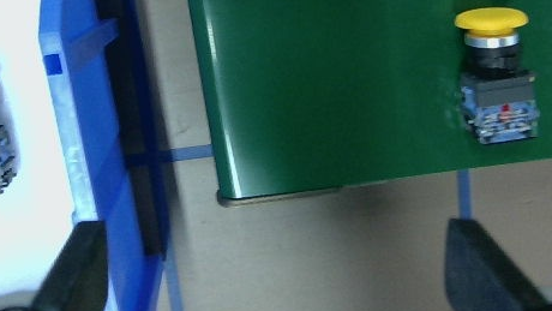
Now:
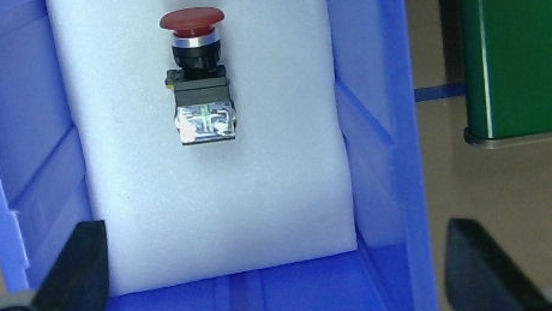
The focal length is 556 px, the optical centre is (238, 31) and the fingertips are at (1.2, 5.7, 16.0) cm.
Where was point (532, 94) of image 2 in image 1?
[270, 160]
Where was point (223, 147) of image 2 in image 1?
out of view
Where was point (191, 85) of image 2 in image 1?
out of view
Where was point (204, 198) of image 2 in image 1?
out of view
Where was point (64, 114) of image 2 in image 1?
out of view
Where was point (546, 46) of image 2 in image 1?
[279, 117]
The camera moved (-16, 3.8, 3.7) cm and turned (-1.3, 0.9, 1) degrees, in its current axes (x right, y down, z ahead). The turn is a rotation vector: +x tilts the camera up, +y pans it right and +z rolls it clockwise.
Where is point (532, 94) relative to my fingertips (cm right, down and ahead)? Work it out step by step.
Same point in image 1: (270, 160)
Lens distortion: small
With the camera's turn undone = (270, 160) rotated by (1.3, -0.9, -1) degrees = (263, 146)
Disparity in x = 263 - 532 = -269 px
Pixels from centre = 263 - 238 = 25 px
Depth = (focal length × move right - pixels from centre × move ahead) / disparity = (556 × (-16) - 25 × 3.7) / (-269) = (-8896 - 92.5) / (-269) = -8988.5 / (-269) = 33.4 cm
Right of the camera = (x - centre x) × depth / focal length = (532 - 238) × 33.4 / 556 = 17.7 cm
Down from the camera = (y - centre y) × depth / focal length = (94 - 31) × 33.4 / 556 = 3.8 cm
From the fingertips = (right, down, depth) - fingertips = (17.7, 3.8, 33.4) - (1.2, 5.7, 16.0) = (16.5, -1.9, 17.4) cm
Between the fingers? no
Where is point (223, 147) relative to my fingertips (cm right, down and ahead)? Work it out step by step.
Same point in image 1: out of view, so can't triangulate
Depth ≈ 36.2 cm
Right of the camera = (x - centre x) × depth / focal length = (223 - 238) × 36.2 / 556 = -1.0 cm
Down from the camera = (y - centre y) × depth / focal length = (147 - 31) × 36.2 / 556 = 7.6 cm
From the fingertips = (right, down, depth) - fingertips = (-1.0, 7.6, 36.2) - (1.2, 5.7, 16.0) = (-2.2, 1.9, 20.2) cm
Between the fingers? no
